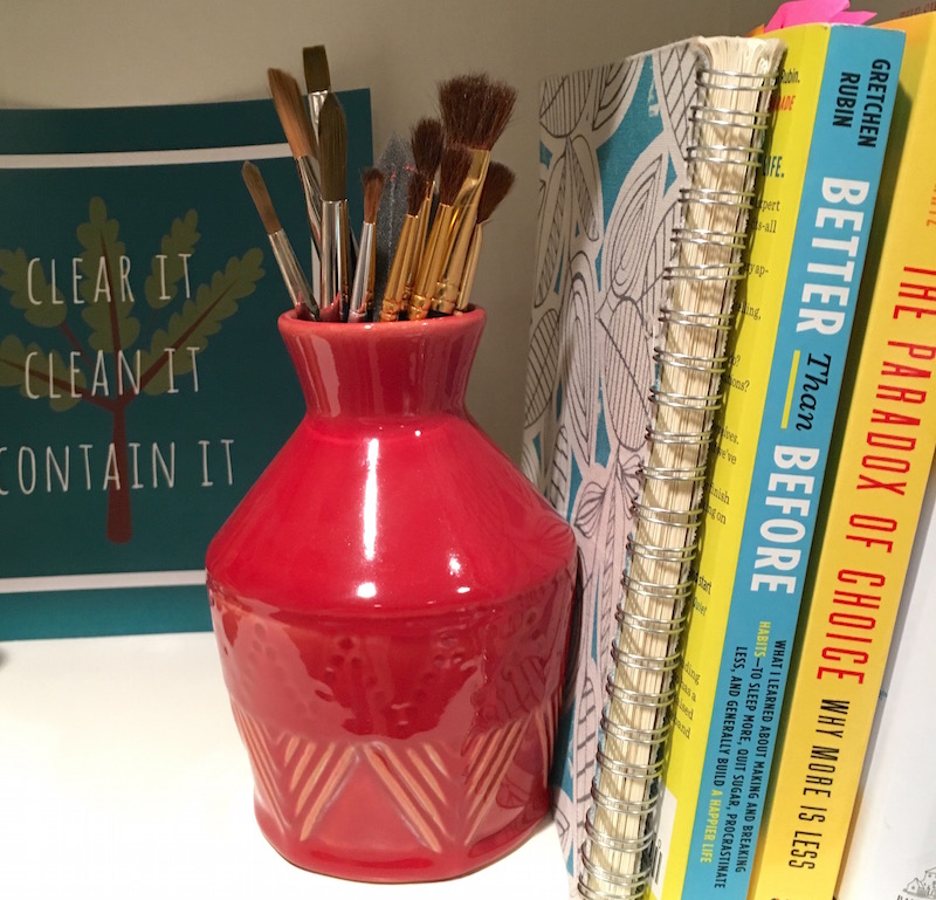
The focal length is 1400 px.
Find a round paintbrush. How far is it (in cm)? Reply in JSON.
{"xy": [427, 169], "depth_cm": 35.8}
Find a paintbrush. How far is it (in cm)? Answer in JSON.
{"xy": [477, 134], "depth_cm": 34.8}
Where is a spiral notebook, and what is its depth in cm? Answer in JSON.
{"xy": [633, 394], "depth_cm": 34.6}
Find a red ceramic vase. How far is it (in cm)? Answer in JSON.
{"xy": [394, 615], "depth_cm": 34.0}
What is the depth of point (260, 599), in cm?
35.0
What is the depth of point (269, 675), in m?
0.357
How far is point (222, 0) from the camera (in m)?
0.464
